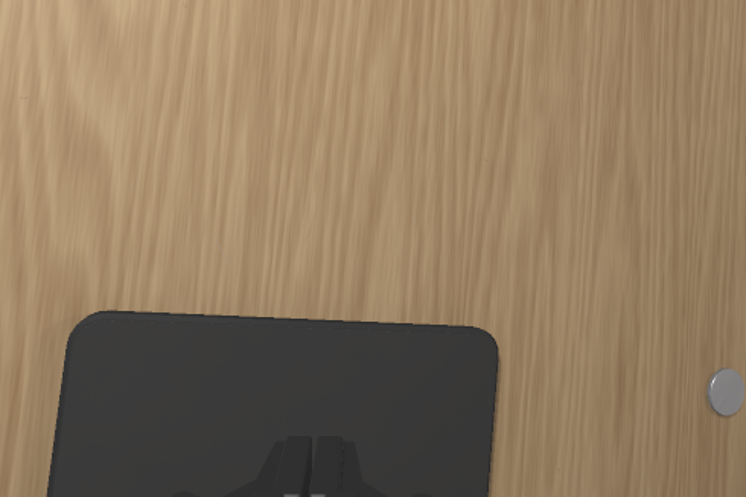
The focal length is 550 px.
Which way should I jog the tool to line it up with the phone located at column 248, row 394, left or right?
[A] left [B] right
[A]
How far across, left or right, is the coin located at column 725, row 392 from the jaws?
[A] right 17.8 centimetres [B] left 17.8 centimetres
[A]
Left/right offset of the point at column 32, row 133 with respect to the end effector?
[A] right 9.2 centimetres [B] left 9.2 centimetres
[B]
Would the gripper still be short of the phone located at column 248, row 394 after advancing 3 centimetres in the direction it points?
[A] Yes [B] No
[A]
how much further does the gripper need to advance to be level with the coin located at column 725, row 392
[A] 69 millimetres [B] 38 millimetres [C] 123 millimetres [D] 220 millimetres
[C]
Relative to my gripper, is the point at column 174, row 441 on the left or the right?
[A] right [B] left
[B]
